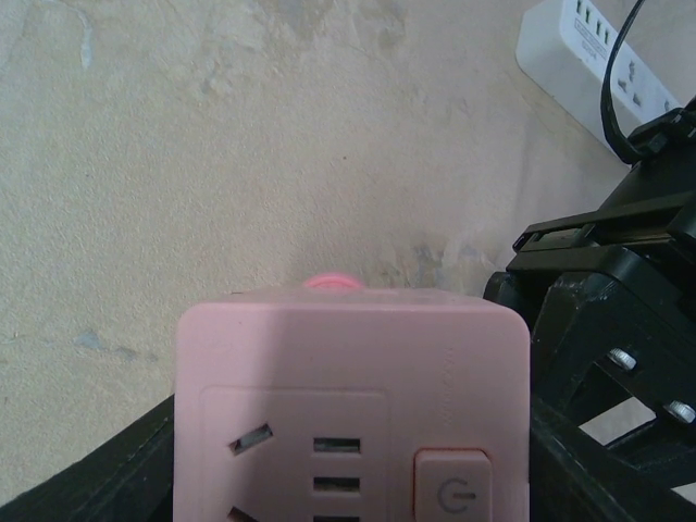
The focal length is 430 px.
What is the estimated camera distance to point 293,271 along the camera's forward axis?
0.17 m

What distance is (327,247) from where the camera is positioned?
0.599ft

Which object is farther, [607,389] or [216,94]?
[216,94]

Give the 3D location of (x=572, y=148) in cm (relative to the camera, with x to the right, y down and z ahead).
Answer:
(15.4, -7.6, 29.1)

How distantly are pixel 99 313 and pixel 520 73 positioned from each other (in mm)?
270

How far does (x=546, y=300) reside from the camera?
0.13m

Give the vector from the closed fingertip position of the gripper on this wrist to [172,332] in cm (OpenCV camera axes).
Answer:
(-6.1, -0.8, 5.1)

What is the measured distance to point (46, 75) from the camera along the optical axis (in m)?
0.14

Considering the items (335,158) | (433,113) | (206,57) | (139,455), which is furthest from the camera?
(433,113)

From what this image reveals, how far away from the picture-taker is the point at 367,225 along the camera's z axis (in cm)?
19.4

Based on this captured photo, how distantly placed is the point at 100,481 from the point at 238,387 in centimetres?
2.2

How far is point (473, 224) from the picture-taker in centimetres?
23.1

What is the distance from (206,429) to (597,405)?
129 mm

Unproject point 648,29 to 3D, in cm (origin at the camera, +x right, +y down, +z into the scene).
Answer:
(27.0, -20.6, 37.9)

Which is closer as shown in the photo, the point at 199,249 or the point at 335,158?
the point at 199,249

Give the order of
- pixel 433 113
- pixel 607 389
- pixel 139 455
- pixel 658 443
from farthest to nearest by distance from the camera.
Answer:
pixel 433 113 > pixel 607 389 > pixel 658 443 > pixel 139 455

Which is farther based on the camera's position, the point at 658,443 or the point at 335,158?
the point at 335,158

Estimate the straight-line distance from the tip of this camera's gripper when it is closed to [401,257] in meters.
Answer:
0.12

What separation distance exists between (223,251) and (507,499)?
0.12 metres

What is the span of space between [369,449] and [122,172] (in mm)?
126

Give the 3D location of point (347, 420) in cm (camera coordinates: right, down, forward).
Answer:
(0.0, 2.6, 6.8)

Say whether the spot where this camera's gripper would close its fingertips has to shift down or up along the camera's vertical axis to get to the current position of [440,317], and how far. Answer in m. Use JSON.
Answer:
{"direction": "up", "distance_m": 0.024}

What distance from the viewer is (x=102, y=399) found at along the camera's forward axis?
0.13 metres

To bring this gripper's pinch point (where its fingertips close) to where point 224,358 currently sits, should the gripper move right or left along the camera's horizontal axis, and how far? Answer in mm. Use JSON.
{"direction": "left", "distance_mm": 21}

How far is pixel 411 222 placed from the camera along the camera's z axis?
0.684ft

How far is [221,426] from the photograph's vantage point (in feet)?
0.22

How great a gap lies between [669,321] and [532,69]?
214 millimetres
